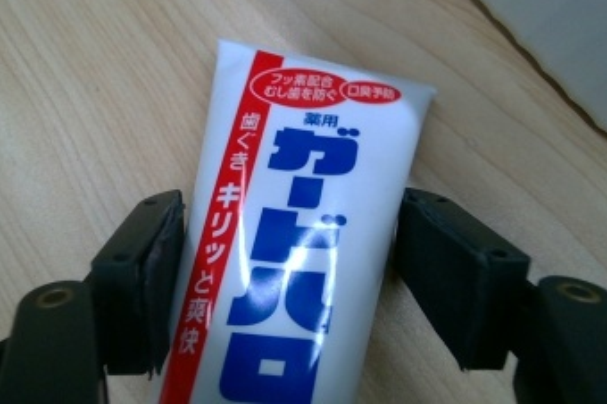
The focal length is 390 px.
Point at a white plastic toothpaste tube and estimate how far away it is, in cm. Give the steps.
Position in the image: (315, 129)
Opposite edges: (190, 221), (387, 258)
Size in the image = √((387 - 190)² + (258 - 221)²) = 200 px
Actual size ≈ 4.2 cm
Distance = focal length · actual size / size in the image = 390 · 4.2 / 200 = 8.2 cm
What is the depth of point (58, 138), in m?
0.114
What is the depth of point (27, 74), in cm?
11.8
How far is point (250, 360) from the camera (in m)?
0.073
